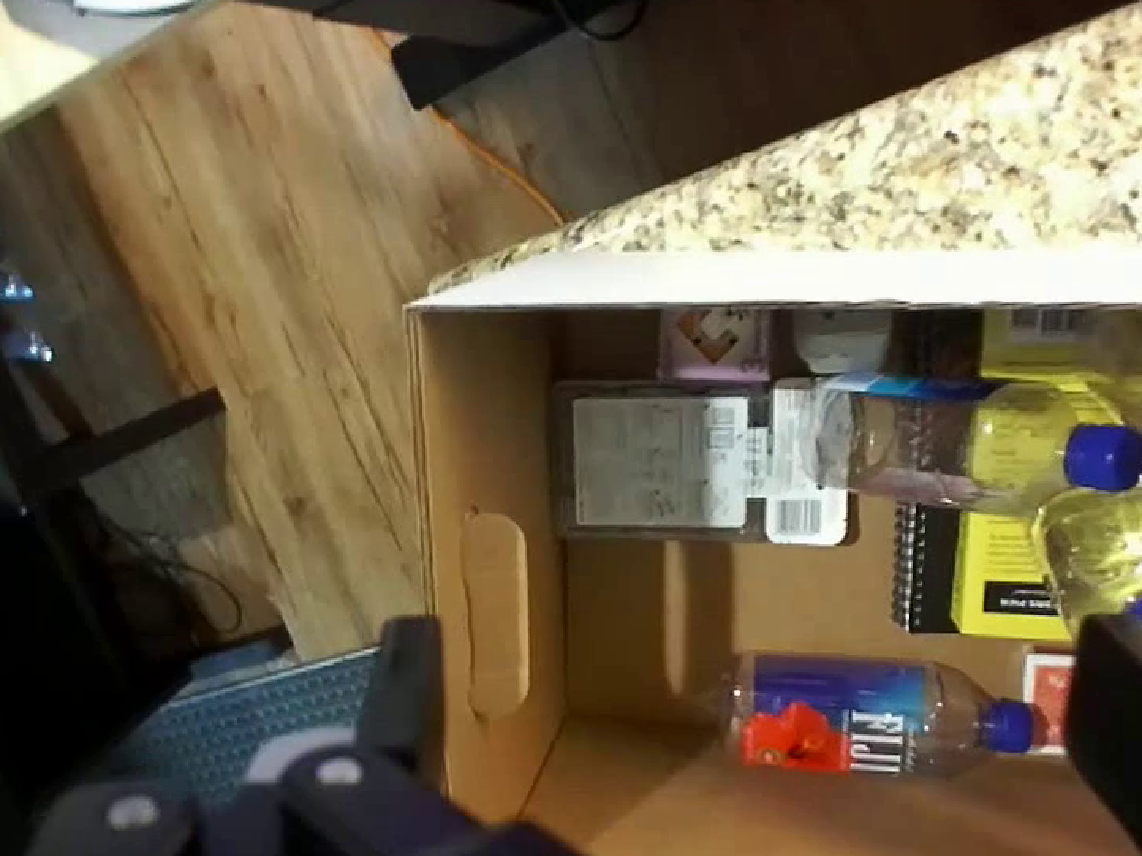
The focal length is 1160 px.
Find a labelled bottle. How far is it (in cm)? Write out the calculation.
Position in the image: (832, 714)
Opposite edges: (730, 707), (1034, 725)
Size in pixels = sqrt((1034 - 730)^2 + (725 - 707)^2) = 305 px
Physical size: about 17.4 cm
Depth = focal length * physical size / size in pixels = 1160 * 17.4 / 305 = 66.2 cm
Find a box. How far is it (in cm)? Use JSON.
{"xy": [593, 627], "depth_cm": 75.7}
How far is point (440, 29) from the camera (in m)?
1.091
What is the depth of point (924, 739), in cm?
67.7
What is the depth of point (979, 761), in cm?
69.2
